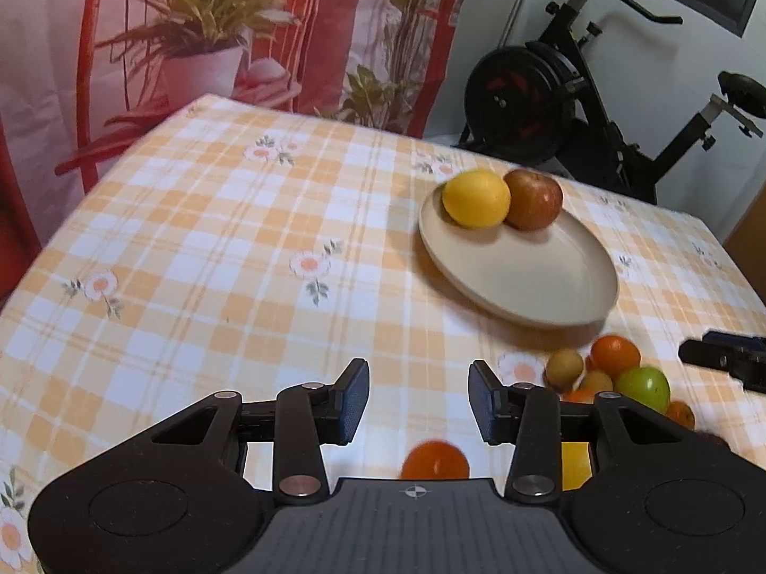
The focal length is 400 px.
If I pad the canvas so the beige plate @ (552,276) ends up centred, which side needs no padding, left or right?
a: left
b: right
a
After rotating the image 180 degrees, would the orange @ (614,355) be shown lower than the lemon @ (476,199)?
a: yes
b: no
b
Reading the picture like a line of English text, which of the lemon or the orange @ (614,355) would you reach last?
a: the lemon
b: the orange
b
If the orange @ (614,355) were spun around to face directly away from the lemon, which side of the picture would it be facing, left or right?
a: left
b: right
b
